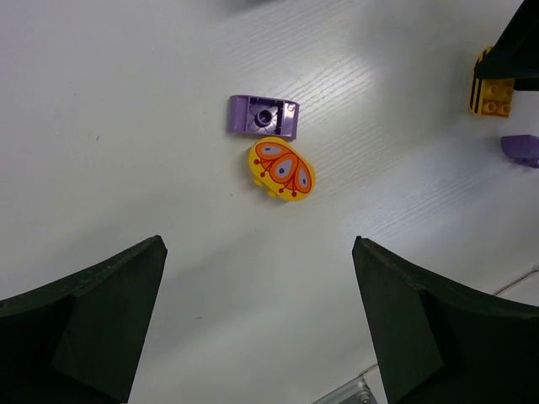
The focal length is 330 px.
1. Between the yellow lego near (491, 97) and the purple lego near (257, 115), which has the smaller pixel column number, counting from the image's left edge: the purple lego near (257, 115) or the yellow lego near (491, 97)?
The purple lego.
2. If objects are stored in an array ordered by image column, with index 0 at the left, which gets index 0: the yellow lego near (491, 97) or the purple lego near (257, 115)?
The purple lego.
